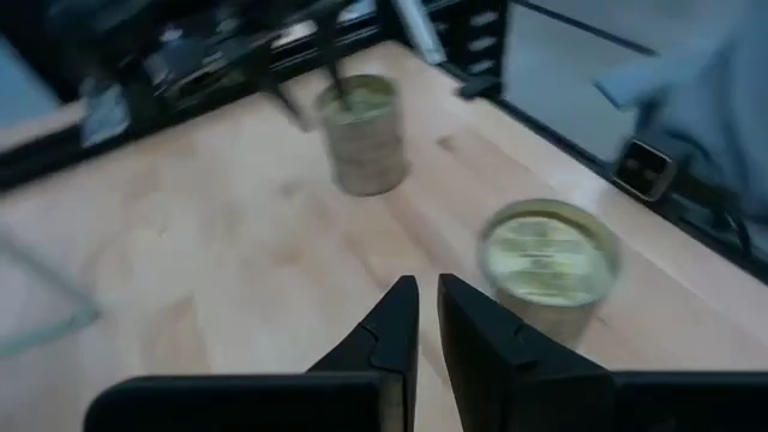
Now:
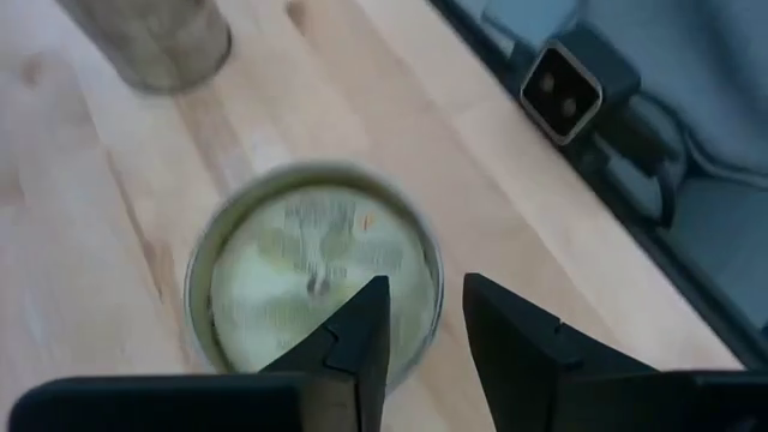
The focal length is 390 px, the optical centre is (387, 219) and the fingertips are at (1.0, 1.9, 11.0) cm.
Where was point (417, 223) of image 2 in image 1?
[587, 229]
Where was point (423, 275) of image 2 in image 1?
[599, 257]
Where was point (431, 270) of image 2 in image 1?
[606, 249]
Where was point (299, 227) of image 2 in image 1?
[519, 236]
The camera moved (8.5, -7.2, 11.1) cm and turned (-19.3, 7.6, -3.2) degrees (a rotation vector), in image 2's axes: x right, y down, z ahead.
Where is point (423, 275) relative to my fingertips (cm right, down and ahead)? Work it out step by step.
Match in image 1: (599, 257)
Lens distortion: small
Corrected for the turn = (599, 257) rotated by (19.3, -7.6, 3.2) degrees = (540, 135)
Disparity in y = 135 - 275 = -140 px
Pixels from centre = 135 - 219 = -84 px
Depth = (focal length * move down - pixels from centre * move ahead) / disparity = (390 * (-7.2) - (-84) * 11.1) / (-140) = (-2808 - (-932.4)) / (-140) = -1875.6 / (-140) = 13.4 cm
Right of the camera = (x - centre x) * depth / focal length = (423 - 387) * 13.4 / 390 = 1.2 cm
Down from the camera = (y - centre y) * depth / focal length = (275 - 219) * 13.4 / 390 = 1.9 cm
From the fingertips = (right, down, depth) - fingertips = (1.2, 1.9, 13.4) - (1.0, 1.9, 11.0) = (0.2, 0.0, 2.4) cm
Would closing now pinch that exact spot? no
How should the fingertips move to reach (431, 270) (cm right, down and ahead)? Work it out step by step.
Match in image 1: (606, 249)
Lens distortion: small
Corrected for the turn = (606, 249) rotated by (19.3, -7.6, 3.2) degrees = (548, 128)
Disparity in y = 128 - 270 = -142 px
Pixels from centre = 128 - 219 = -91 px
Depth = (focal length * move down - pixels from centre * move ahead) / disparity = (390 * (-7.2) - (-91) * 11.1) / (-142) = (-2808 - (-1010.1)) / (-142) = -1797.9 / (-142) = 12.7 cm
Right of the camera = (x - centre x) * depth / focal length = (431 - 387) * 12.7 / 390 = 1.4 cm
Down from the camera = (y - centre y) * depth / focal length = (270 - 219) * 12.7 / 390 = 1.7 cm
From the fingertips = (right, down, depth) - fingertips = (1.4, 1.7, 12.7) - (1.0, 1.9, 11.0) = (0.4, -0.2, 1.7) cm
Would closing now pinch that exact spot? no
